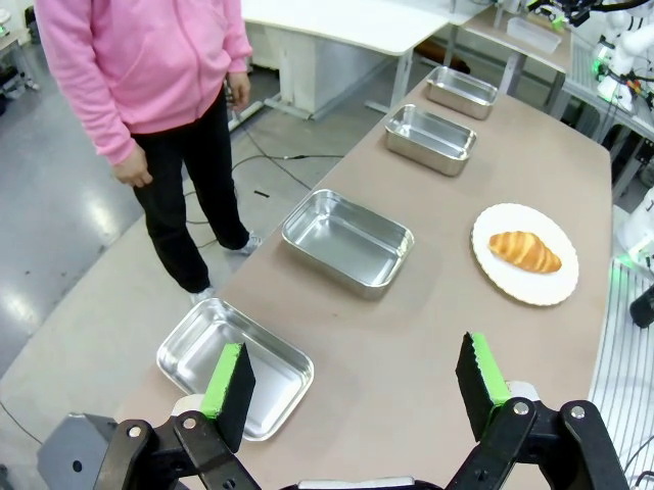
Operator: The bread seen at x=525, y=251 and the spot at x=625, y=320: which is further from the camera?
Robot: spot at x=625, y=320
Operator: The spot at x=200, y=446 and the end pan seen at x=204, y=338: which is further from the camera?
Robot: end pan seen at x=204, y=338
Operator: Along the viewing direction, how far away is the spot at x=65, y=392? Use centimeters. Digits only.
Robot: 126.0
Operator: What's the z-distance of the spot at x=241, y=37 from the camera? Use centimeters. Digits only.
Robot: 84.8
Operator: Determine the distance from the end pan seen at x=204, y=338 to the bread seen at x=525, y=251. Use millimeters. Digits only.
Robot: 531
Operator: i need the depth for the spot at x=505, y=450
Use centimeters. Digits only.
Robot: 7.4
